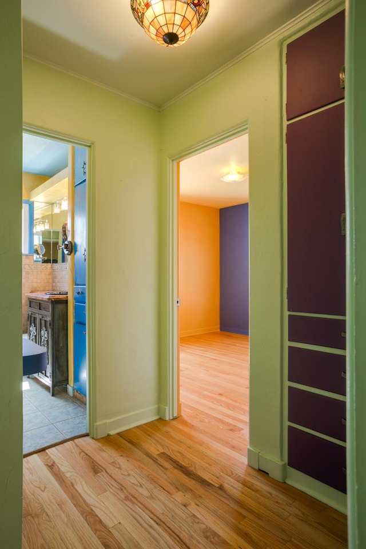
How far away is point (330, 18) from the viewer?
1660 millimetres

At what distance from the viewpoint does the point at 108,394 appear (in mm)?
2453

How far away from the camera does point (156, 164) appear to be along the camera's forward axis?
2.78m

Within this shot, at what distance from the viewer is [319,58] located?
5.57ft

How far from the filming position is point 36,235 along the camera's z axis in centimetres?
472

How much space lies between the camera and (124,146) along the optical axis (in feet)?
8.43

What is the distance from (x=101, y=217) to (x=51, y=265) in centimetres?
256

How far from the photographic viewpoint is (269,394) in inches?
76.6

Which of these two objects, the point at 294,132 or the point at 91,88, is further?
the point at 91,88

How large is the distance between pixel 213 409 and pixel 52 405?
1503 mm

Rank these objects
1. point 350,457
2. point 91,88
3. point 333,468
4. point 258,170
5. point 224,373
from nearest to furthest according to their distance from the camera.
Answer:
point 350,457, point 333,468, point 258,170, point 91,88, point 224,373

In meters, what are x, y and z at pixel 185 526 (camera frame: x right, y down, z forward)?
(0.01, 1.20, 1.53)

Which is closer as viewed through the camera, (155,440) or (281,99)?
(281,99)

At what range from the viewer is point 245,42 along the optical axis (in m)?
1.97

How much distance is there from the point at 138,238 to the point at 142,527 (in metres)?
1.88

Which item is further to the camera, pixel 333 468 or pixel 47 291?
pixel 47 291

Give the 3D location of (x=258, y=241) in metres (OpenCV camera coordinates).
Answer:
(0.47, -0.21, 2.01)

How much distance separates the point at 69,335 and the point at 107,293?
45.2 inches

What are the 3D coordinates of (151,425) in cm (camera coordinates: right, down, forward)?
(-26, 122, 259)

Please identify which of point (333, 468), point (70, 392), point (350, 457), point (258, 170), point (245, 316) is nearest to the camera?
point (350, 457)

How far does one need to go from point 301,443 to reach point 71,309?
2430 mm

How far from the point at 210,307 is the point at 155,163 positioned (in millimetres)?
4585

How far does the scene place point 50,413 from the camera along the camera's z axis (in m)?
2.82
